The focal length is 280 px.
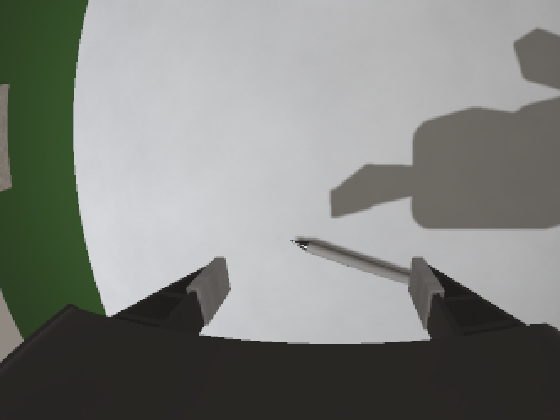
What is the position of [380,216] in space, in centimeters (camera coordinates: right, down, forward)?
(6.3, 0.4, 16.9)

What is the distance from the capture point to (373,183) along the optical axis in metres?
0.165

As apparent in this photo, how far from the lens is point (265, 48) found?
158 millimetres

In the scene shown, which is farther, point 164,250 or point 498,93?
point 164,250

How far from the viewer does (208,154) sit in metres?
0.186

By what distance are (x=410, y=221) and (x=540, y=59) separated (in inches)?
5.92

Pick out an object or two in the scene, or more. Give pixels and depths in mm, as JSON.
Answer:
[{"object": "pen", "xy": [353, 260], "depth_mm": 174}]

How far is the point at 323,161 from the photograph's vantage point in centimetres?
16.9

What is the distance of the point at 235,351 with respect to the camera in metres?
0.035

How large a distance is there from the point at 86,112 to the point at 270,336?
25.2 centimetres

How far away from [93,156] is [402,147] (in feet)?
0.813

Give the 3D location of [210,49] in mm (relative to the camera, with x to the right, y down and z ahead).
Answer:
(-51, -106, 166)

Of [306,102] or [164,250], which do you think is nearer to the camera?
[306,102]

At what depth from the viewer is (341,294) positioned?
19.1cm

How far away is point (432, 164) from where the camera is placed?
5.98 inches

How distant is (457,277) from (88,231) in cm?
32.8

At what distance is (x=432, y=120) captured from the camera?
5.70 inches
